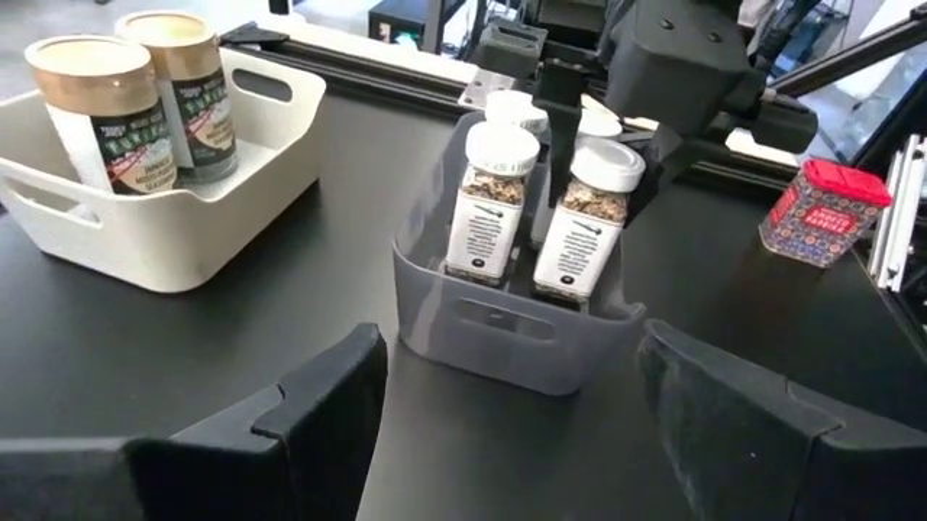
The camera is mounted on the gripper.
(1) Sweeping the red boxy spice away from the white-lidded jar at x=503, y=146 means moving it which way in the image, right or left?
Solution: right
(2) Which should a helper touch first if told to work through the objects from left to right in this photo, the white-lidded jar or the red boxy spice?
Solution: the white-lidded jar
